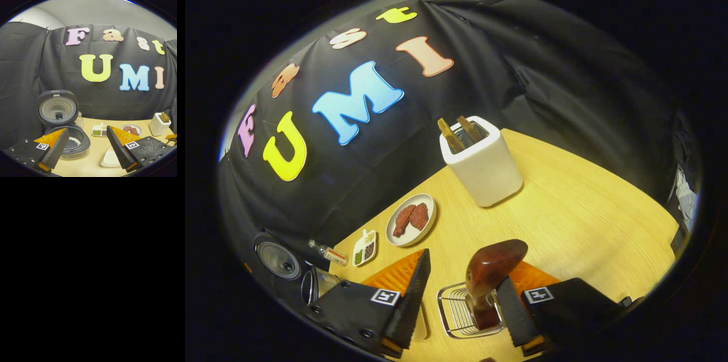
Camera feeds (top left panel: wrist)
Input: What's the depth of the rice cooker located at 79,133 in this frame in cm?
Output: 40.6
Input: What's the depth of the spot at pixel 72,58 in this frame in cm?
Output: 82.3
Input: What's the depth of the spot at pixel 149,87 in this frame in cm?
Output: 73.6
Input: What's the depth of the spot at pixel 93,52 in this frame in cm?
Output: 78.7
